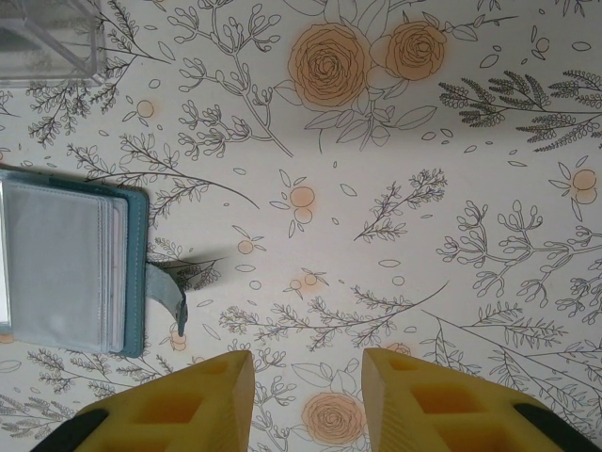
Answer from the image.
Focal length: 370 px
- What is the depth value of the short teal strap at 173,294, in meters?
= 0.200
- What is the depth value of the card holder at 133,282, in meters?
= 0.210
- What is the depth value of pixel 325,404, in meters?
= 0.224
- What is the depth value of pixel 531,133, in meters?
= 0.175
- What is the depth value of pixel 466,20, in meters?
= 0.167
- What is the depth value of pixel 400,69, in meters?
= 0.175
